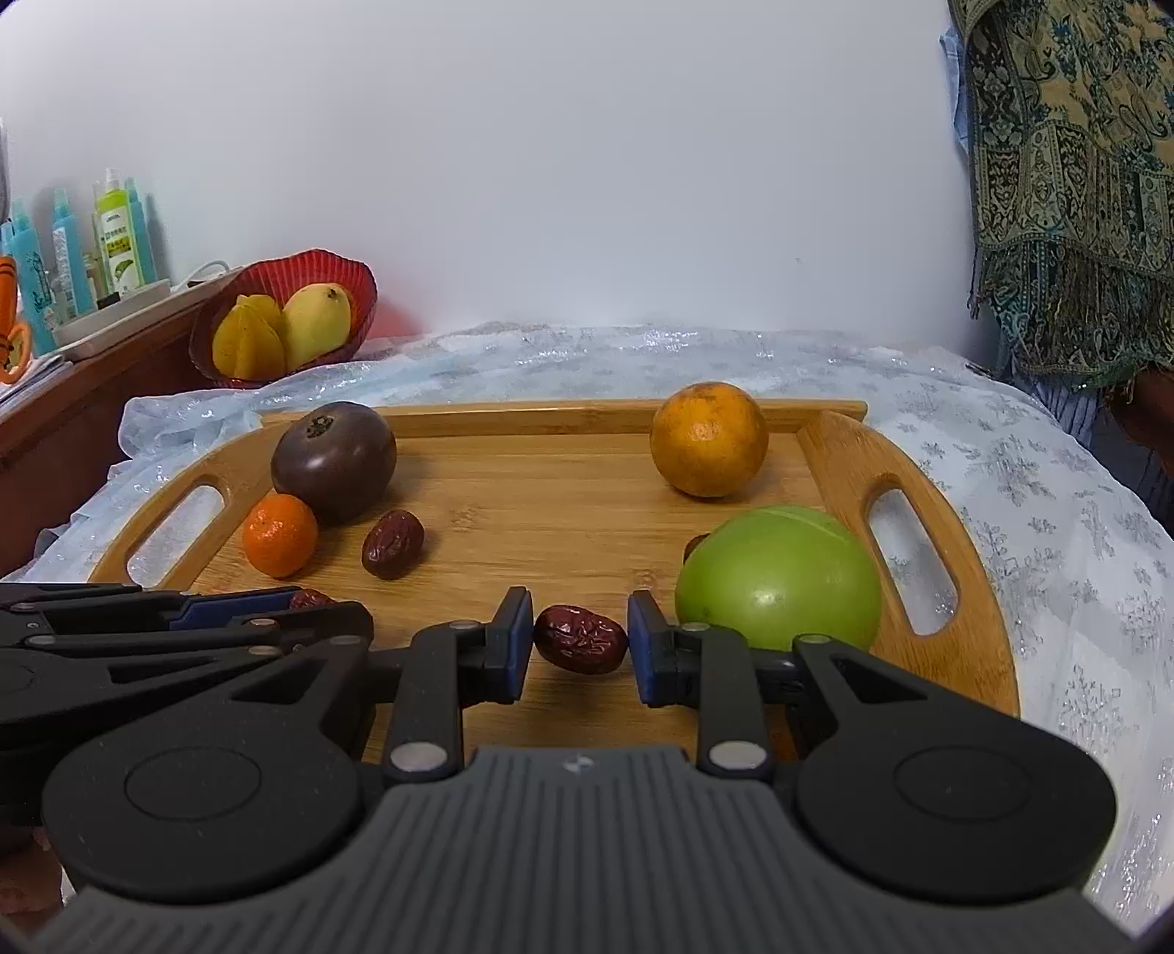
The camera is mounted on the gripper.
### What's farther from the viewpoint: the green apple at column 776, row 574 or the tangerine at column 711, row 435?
The tangerine is deeper.

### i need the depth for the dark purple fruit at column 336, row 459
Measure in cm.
I'd estimate 23.0 centimetres.

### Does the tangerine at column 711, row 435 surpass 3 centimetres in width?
Yes.

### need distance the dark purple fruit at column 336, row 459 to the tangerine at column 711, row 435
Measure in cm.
Around 16.4 centimetres.

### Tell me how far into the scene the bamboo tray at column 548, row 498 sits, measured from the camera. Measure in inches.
Around 10.0 inches.

